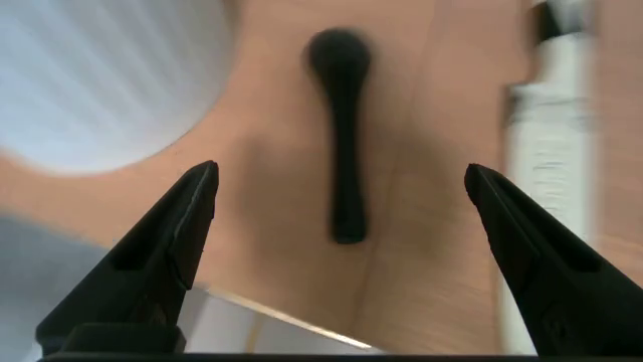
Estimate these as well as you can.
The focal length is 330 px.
Input: I'm checking: the white utensil at <553, 151> further than 40 centimetres from the camera?
Options: No | Yes
Output: No
Input: Is the spoon at <342, 131> nearer to the camera than the holder at <111, 81>, or the other way round?
Options: the holder | the spoon
Output: the holder
Input: In this image, is the surface at <314, 228> over 30 centimetres away from the camera?
Options: Yes | No
Output: No
Input: The surface at <260, 54> vs the surface at <430, 317>, which is nearer the lens?
Options: the surface at <260, 54> | the surface at <430, 317>
Output: the surface at <430, 317>
